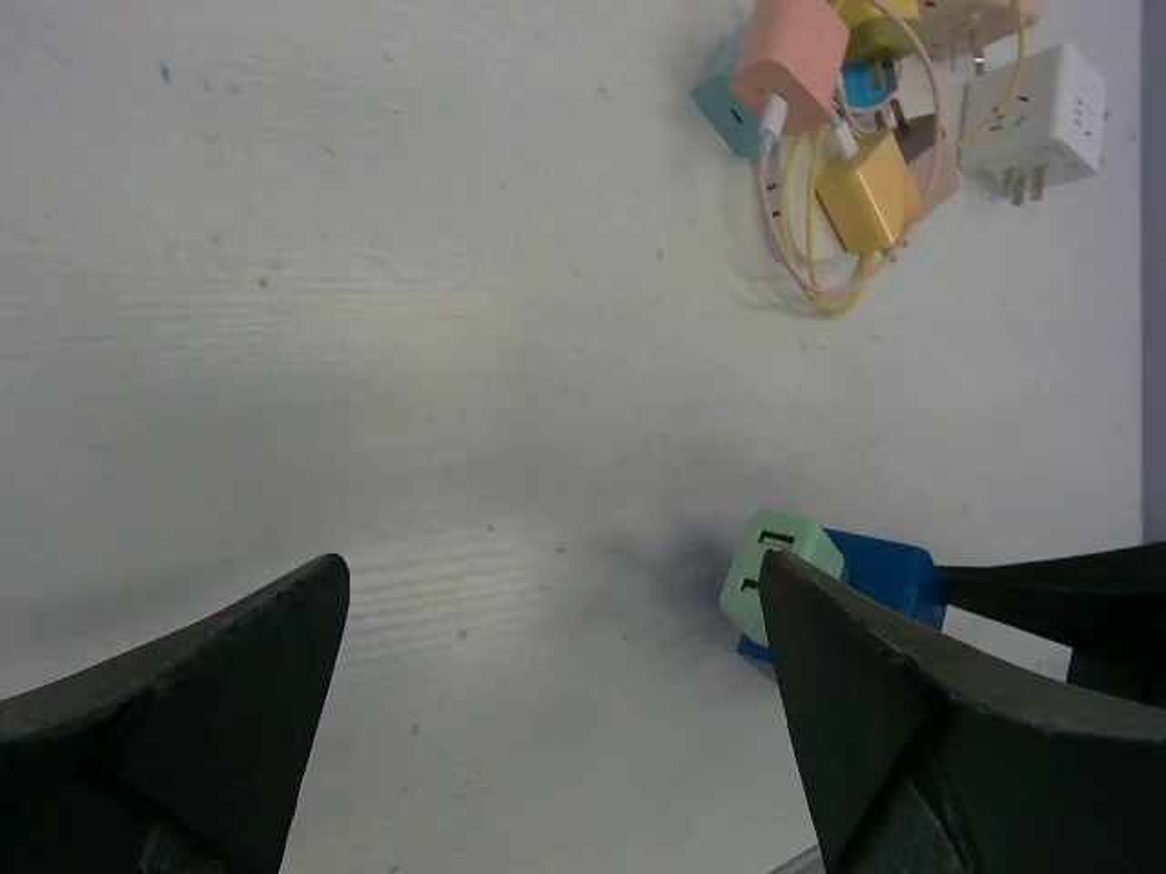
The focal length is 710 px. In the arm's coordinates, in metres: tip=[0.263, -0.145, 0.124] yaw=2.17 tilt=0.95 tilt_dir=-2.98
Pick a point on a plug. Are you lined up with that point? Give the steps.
Plug: pixel (795, 37)
Where the gripper would land if lowered vertically: (397, 510)
Offset right in the image ≈ 0.142 m
Offset up in the image ≈ 0.184 m
Image right, in the arm's axes = (cos(yaw), sin(yaw)) = (cos(2.17), sin(2.17)) = (-0.564, 0.826)
Image up, in the arm's axes = (-sin(yaw), cos(yaw)) = (-0.826, -0.564)
Move = offset right · image right + offset up · image up = 0.142 · (-0.564, 0.826) + 0.184 · (-0.826, -0.564) = (-0.232, 0.014) m
Target = tip + move = (0.263, -0.145) + (-0.232, 0.014) = (0.031, -0.131) m
Distance to move = √((-0.232)² + 0.014²) = 0.232 m
Lined up (within 0.02 m)? 0.232 ≥ 0.02, so no
